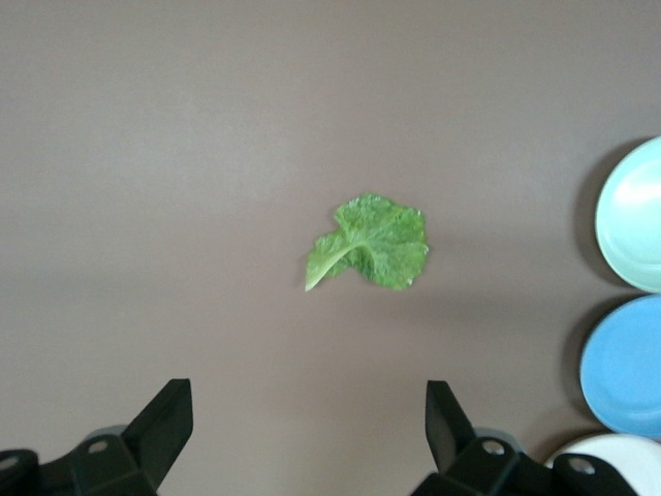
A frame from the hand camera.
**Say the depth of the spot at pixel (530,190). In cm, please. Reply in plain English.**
About 51.8 cm.

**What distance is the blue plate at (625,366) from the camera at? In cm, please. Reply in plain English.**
53.7 cm, roughly.

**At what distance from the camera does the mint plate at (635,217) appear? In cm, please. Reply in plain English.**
The mint plate at (635,217) sits about 50.9 cm away.

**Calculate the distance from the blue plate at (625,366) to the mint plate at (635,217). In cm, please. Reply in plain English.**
My estimate is 20.1 cm.

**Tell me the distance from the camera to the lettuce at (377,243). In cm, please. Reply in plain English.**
The camera is 51.6 cm from the lettuce at (377,243).

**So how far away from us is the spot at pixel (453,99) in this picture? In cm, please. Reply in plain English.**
It's roughly 50.3 cm from the lens.

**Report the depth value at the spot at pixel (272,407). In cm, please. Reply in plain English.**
The spot at pixel (272,407) sits about 56.3 cm away.

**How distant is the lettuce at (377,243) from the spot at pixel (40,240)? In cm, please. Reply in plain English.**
Straight line: 45.0 cm.

